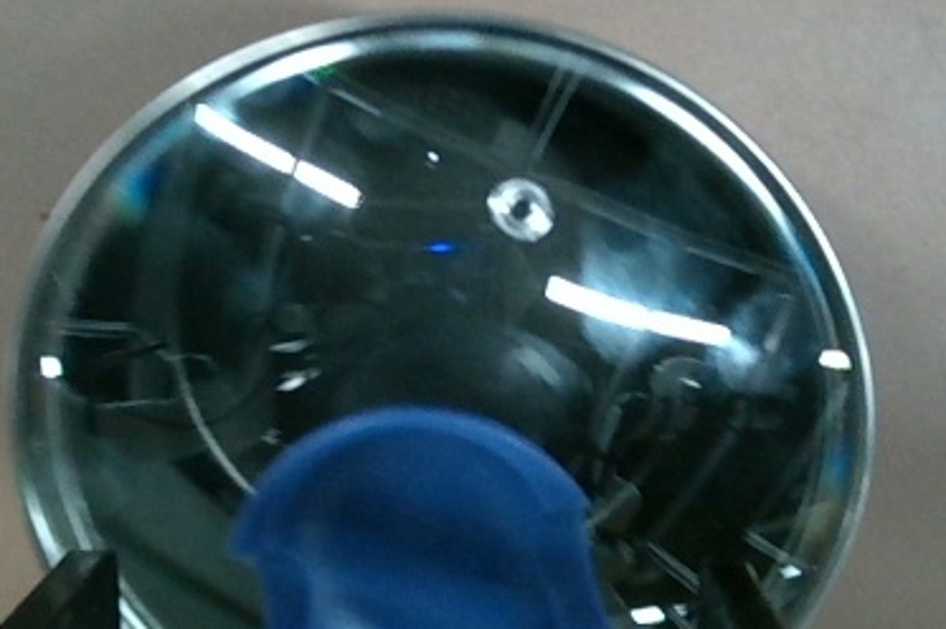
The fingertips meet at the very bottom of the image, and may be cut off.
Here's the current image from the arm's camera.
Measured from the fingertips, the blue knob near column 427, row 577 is 1.7 cm away.
